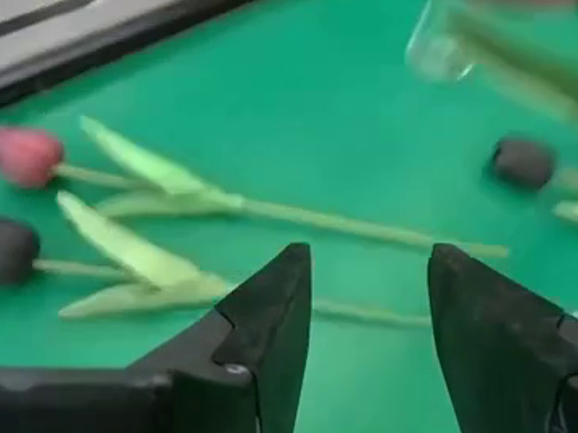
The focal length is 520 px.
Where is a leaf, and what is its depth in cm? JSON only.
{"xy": [158, 264], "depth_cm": 27.8}
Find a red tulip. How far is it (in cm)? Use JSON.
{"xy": [21, 150], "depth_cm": 29.8}
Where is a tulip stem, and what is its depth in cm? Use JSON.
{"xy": [71, 173], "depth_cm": 32.5}
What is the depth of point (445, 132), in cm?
41.3
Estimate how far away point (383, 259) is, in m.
0.328
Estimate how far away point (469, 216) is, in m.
0.363
